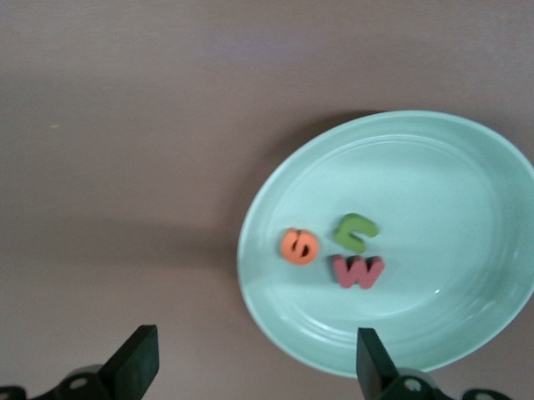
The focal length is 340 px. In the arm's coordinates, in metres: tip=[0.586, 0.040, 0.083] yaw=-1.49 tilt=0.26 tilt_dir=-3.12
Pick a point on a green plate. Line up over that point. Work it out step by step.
Green plate: pixel (438, 193)
Spot straight below the gripper: (267, 259)
Offset right in the image ≈ 0.115 m
Offset up in the image ≈ 0.044 m
Image right, in the arm's axes = (cos(yaw), sin(yaw)) = (cos(-1.49), sin(-1.49)) = (0.081, -0.997)
Image up, in the arm's axes = (-sin(yaw), cos(yaw)) = (0.997, 0.081)
Move = offset right · image right + offset up · image up = 0.115 · (0.081, -0.997) + 0.044 · (0.997, 0.081) = (0.053, -0.111) m
Target = tip + move = (0.586, 0.040) + (0.053, -0.111) = (0.639, -0.071) m
Distance to move = √(0.053² + (-0.111)²) = 0.123 m
Lined up before moving (within 0.02 m)? 0.123 ≥ 0.02, so no
